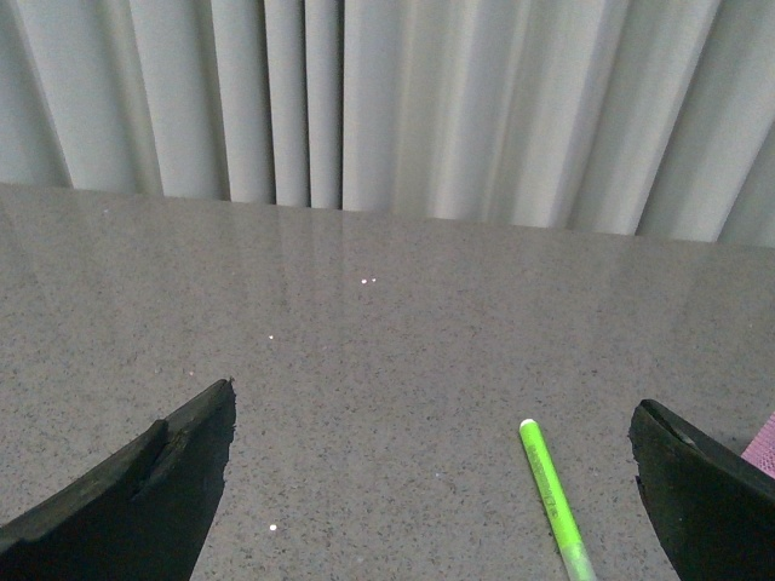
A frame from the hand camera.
what's the forward distance to the green marker at (555, 502) from the fingertips along the approach axis
Give it in millimetres. -> 127 mm
Is the tool tip left of the green marker at (555, 502)? Return a boolean. -> true
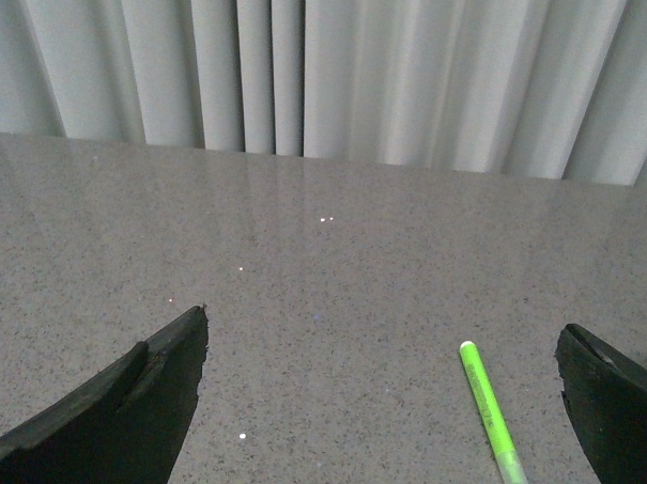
what's the forward distance to the green marker at (490, 414) from the fingertips along the approach axis
Give it in millimetres. -> 129 mm
Is the tool tip left of the green marker at (490, 414)? Return a boolean. -> true
